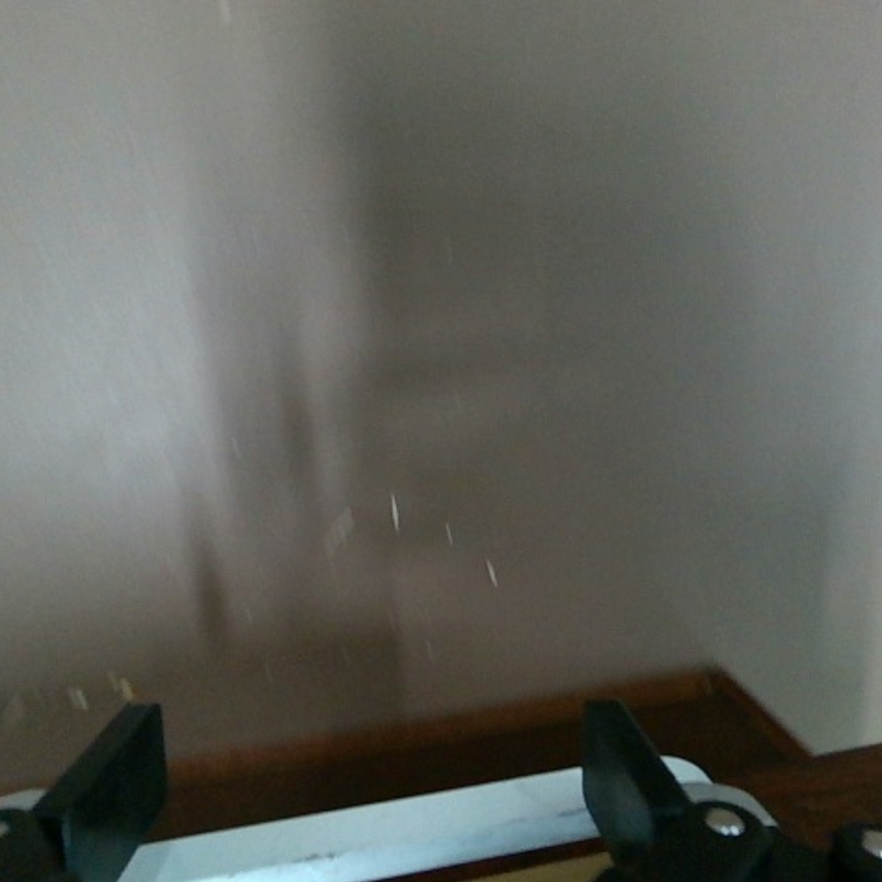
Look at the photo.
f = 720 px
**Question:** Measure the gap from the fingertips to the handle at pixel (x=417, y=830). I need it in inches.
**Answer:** 1.2 inches, roughly.

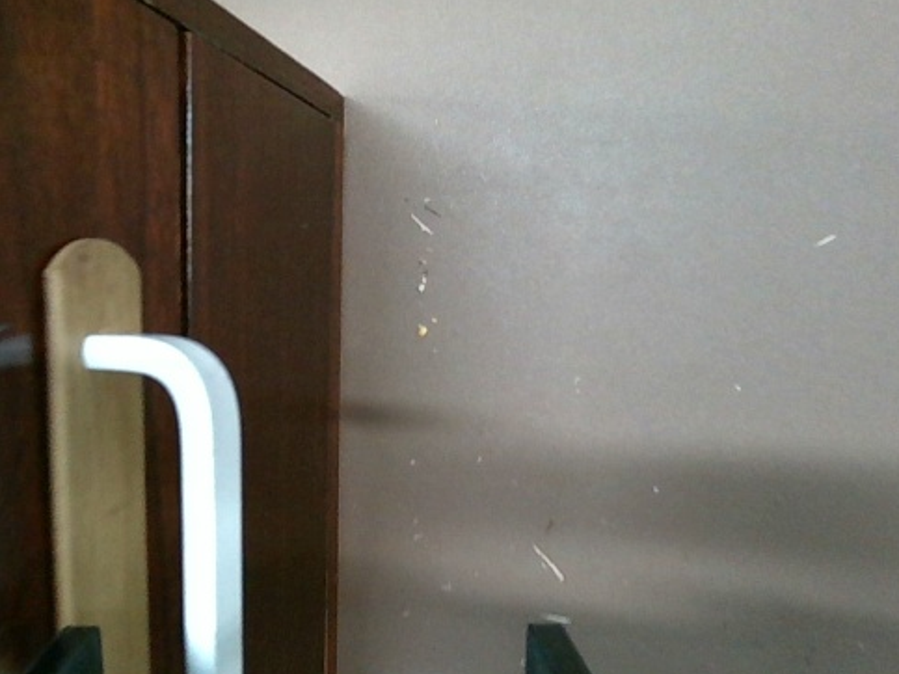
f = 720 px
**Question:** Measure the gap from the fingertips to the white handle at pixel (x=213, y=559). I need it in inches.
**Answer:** 1.4 inches, roughly.

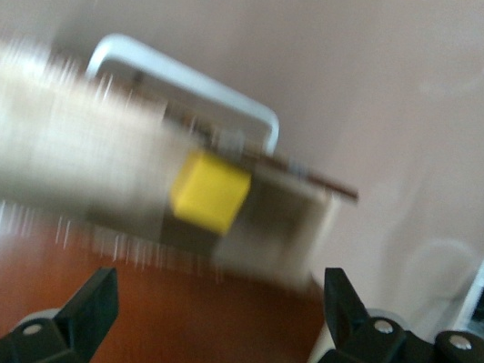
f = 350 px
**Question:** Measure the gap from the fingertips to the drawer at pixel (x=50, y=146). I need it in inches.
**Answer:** 7.3 inches, roughly.

